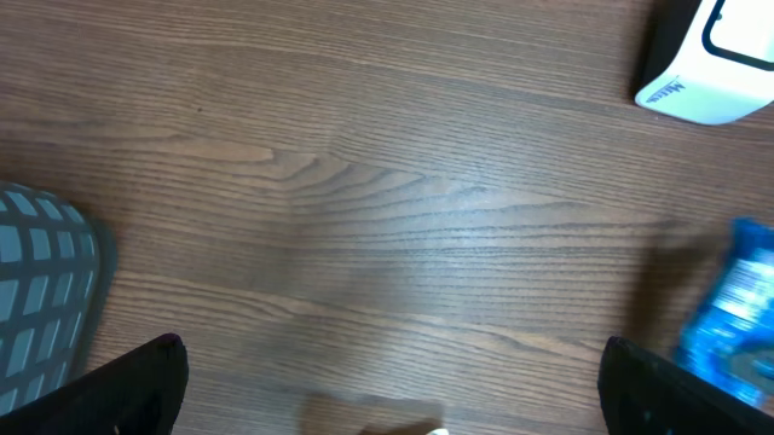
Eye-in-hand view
What's the sideways correction so the jaws line up with the blue packet? Use a full sentence.
Answer: To be in line with the blue packet, the fingertips should slide 24.0 cm to the right.
what's the forward distance to the blue packet from the fingertips along the tool axis
Use a full sentence.
Answer: Only counting the approach direction, the blue packet is forward of the fingertip plane by 14.2 cm.
